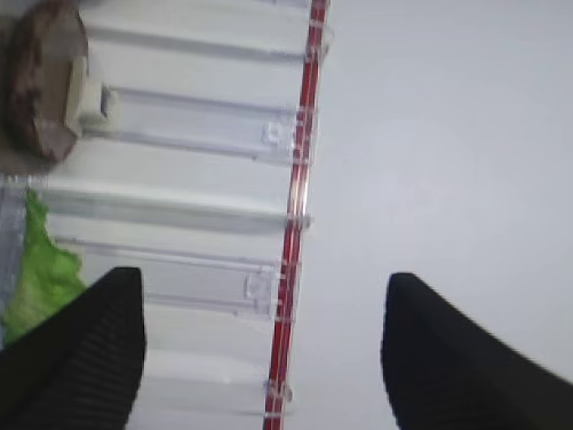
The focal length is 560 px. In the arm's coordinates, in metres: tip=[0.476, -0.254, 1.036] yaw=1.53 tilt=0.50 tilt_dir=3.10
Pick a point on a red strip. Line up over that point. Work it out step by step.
Red strip: at (300, 173)
Where the gripper would land: (266, 269)
Gap right in the image ≈ 0.021 m
Gap up in the image ≈ 0.063 m
Image right, in the arm's axes = (cos(yaw), sin(yaw)) = (cos(1.53), sin(1.53)) = (0.041, 0.999)
Image up, in the arm's axes = (-sin(yaw), cos(yaw)) = (-0.999, 0.041)
Move = gap right × image right + gap up × image up = 0.021 × (0.041, 0.999) + 0.063 × (-0.999, 0.041) = (-0.062, 0.024) m
Goal = tip + move = (0.476, -0.254) + (-0.062, 0.024) = (0.414, -0.230) m
Length of the move = √((-0.062)² + 0.024²) = 0.066 m
Lined up to begin with (within 0.02 m)? 0.066 ≥ 0.02, so no
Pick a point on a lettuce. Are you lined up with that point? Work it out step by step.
Lettuce: at (48, 286)
Where the gripper would land: (266, 269)
Gap right in the image ≈ -0.103 m
Gap up in the image ≈ -0.006 m
Image right, in the arm's axes = (cos(yaw), sin(yaw)) = (cos(1.53), sin(1.53)) = (0.041, 0.999)
Image up, in the arm's axes = (-sin(yaw), cos(yaw)) = (-0.999, 0.041)
Move = gap right × image right + gap up × image up = -0.103 × (0.041, 0.999) + (-0.006) × (-0.999, 0.041) = (0.002, -0.103) m
Goal = tip + move = (0.476, -0.254) + (0.002, -0.103) = (0.478, -0.357) m
Length of the move = √(0.002² + (-0.103)²) = 0.103 m
Lined up (within 0.02 m)? 0.103 ≥ 0.02, so no
